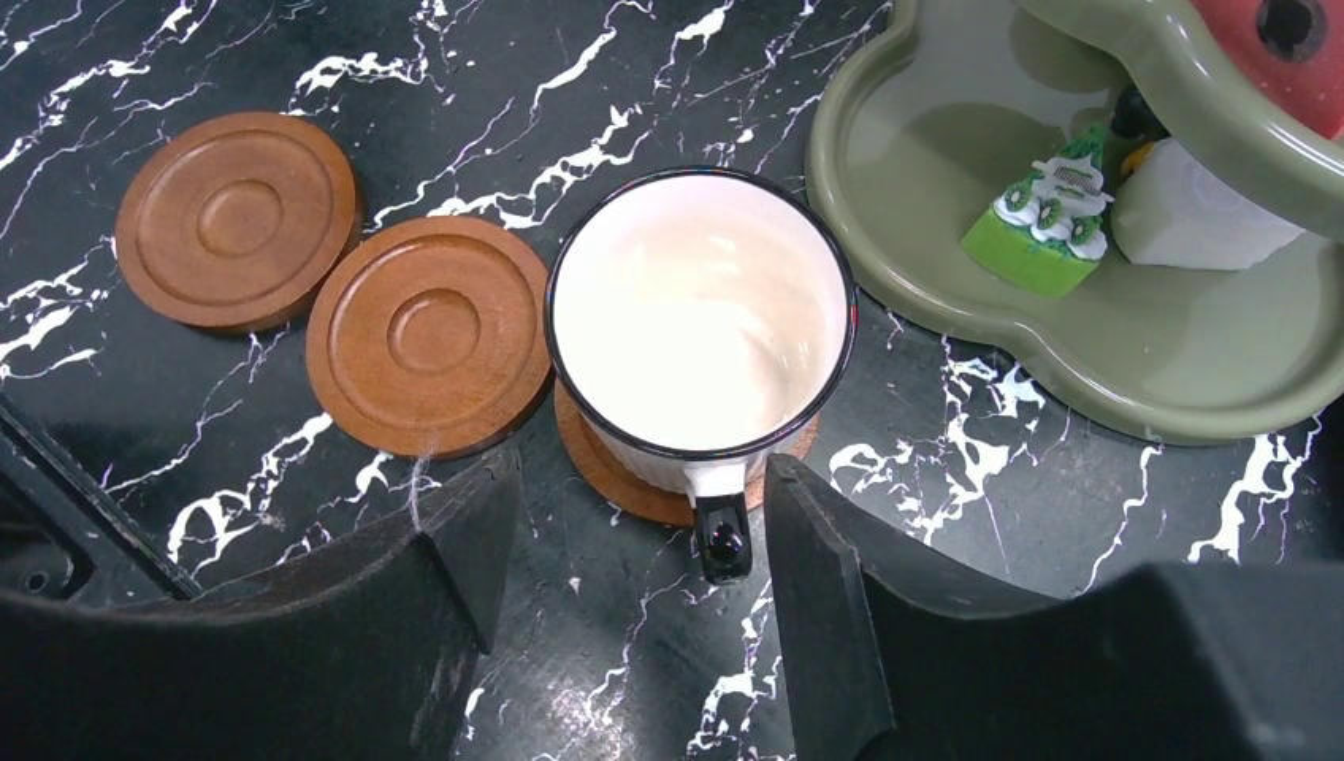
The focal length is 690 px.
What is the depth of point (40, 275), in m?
0.32
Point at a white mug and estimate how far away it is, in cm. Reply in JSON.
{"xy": [702, 321], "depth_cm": 19.6}
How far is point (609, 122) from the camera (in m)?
0.33
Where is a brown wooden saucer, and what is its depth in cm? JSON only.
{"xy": [618, 487], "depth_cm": 27.3}
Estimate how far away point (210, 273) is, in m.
0.30
